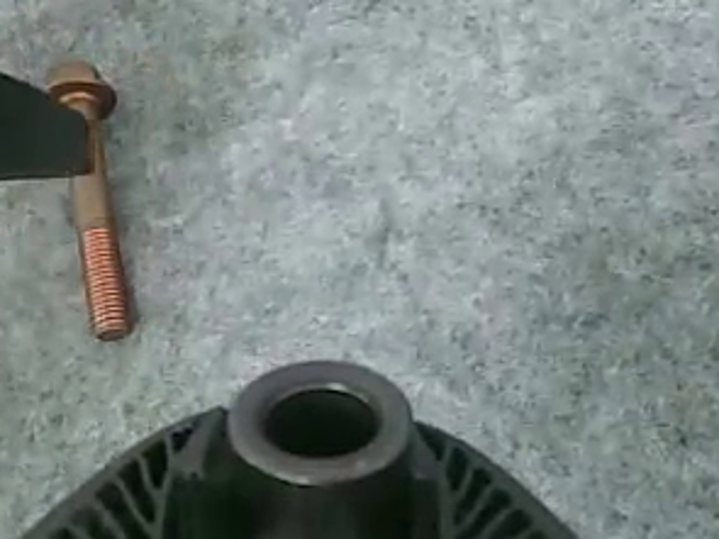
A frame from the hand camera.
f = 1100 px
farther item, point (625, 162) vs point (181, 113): point (181, 113)
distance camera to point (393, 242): 10 in
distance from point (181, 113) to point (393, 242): 3 in
